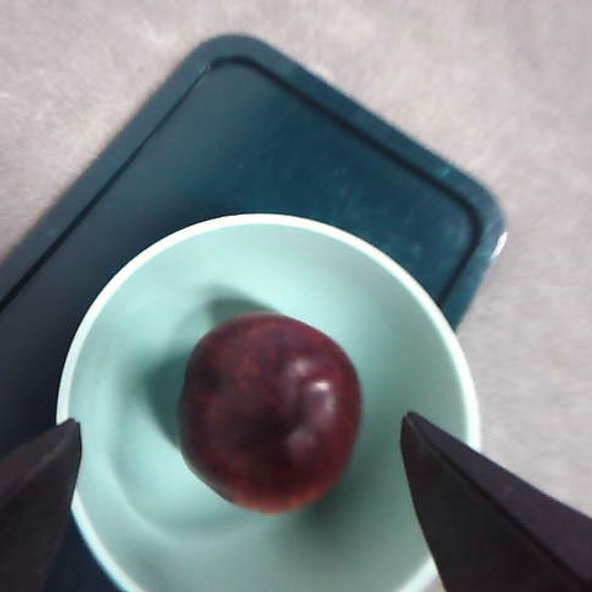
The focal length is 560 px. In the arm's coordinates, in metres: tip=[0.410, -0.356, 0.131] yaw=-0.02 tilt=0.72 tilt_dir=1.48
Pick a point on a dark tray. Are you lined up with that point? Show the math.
Dark tray: at (307, 148)
Spot straight below the gripper: (239, 449)
Gap right in the picture ≈ 0.033 m
Gap up in the picture ≈ 0.138 m
Picture right, in the arm's axes = (cos(yaw), sin(yaw)) = (cos(-0.02), sin(-0.02)) = (1.000, -0.020)
Picture up, in the arm's axes = (-sin(yaw), cos(yaw)) = (0.020, 1.000)
Move = gap right × picture right + gap up × picture up = 0.033 × (1.000, -0.020) + 0.138 × (0.020, 1.000) = (0.036, 0.137) m
Goal = tip + move = (0.410, -0.356) + (0.036, 0.137) = (0.446, -0.219) m
Length of the move = √(0.036² + 0.137²) = 0.142 m
Lined up (within 0.02 m)? 0.142 ≥ 0.02, so no
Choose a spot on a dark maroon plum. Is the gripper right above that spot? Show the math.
Dark maroon plum: at (270, 411)
Spot straight below the gripper: (239, 449)
Gap right in the picture ≈ 0.009 m
Gap up in the picture ≈ 0.010 m
Picture right, in the arm's axes = (cos(yaw), sin(yaw)) = (cos(-0.02), sin(-0.02)) = (1.000, -0.020)
Picture up, in the arm's axes = (-sin(yaw), cos(yaw)) = (0.020, 1.000)
Move = gap right × picture right + gap up × picture up = 0.009 × (1.000, -0.020) + 0.010 × (0.020, 1.000) = (0.009, 0.010) m
Goal = tip + move = (0.410, -0.356) + (0.009, 0.010) = (0.419, -0.346) m
Length of the move = √(0.009² + 0.010²) = 0.013 m
Lined up (within 0.02 m)? 0.013 < 0.02, so yes
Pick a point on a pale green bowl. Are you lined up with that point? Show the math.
Pale green bowl: at (148, 308)
Spot straight below the gripper: (239, 449)
Gap right in the picture ≈ -0.031 m
Gap up in the picture ≈ 0.048 m
Picture right, in the arm's axes = (cos(yaw), sin(yaw)) = (cos(-0.02), sin(-0.02)) = (1.000, -0.020)
Picture up, in the arm's axes = (-sin(yaw), cos(yaw)) = (0.020, 1.000)
Move = gap right × picture right + gap up × picture up = -0.031 × (1.000, -0.020) + 0.048 × (0.020, 1.000) = (-0.030, 0.049) m
Goal = tip + move = (0.410, -0.356) + (-0.030, 0.049) = (0.380, -0.307) m
Length of the move = √((-0.030)² + 0.049²) = 0.057 m
Lined up (within 0.02 m)? 0.057 ≥ 0.02, so no
